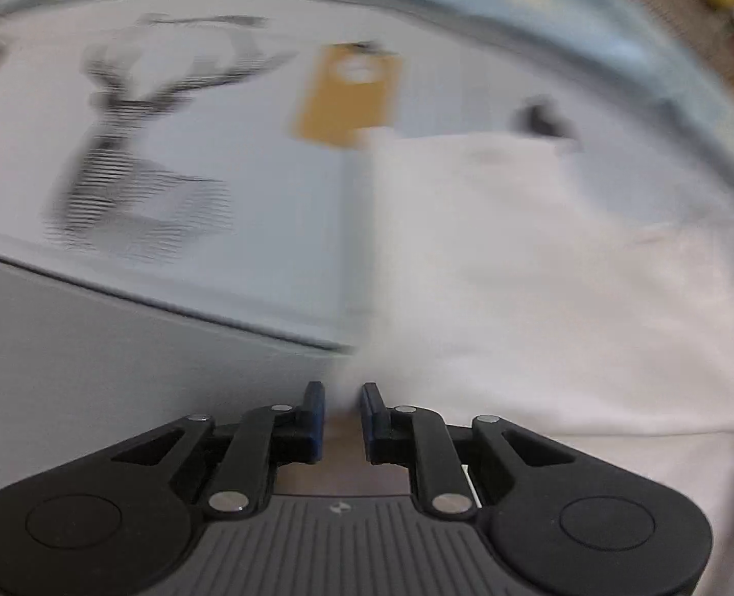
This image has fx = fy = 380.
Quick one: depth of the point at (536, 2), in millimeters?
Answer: 326
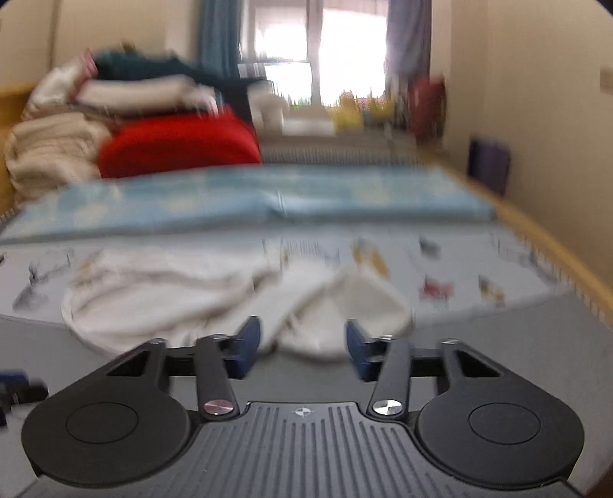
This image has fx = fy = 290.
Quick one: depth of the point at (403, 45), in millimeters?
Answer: 1415
